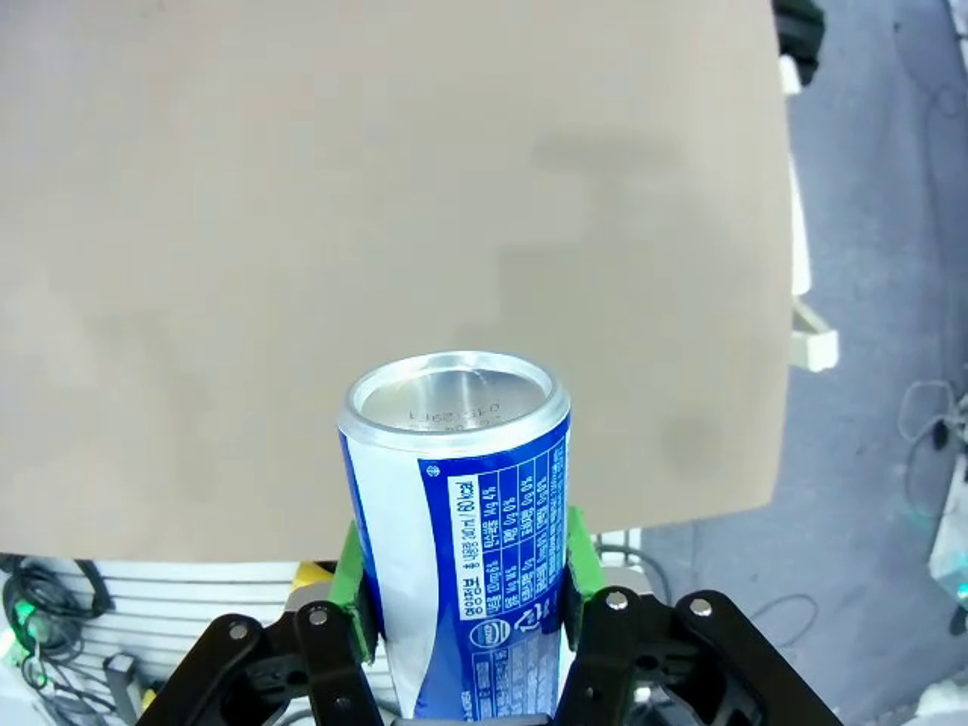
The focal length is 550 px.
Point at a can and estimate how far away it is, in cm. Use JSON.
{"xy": [456, 437], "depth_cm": 9.5}
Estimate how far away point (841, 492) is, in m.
1.440
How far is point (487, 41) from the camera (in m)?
0.287
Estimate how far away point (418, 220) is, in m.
0.318
